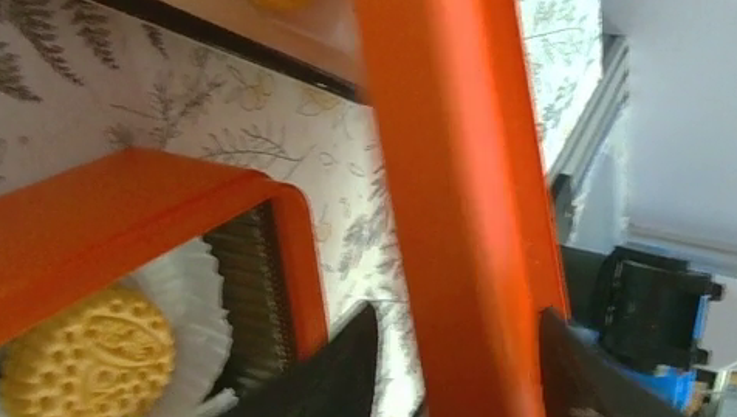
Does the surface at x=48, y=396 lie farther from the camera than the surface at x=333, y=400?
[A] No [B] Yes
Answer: B
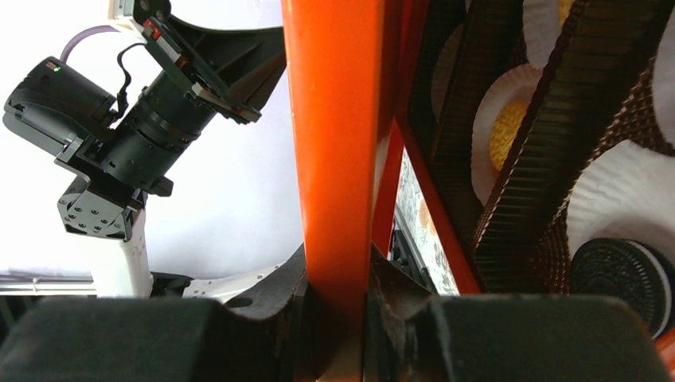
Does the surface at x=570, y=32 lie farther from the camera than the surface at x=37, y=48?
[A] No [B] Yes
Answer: A
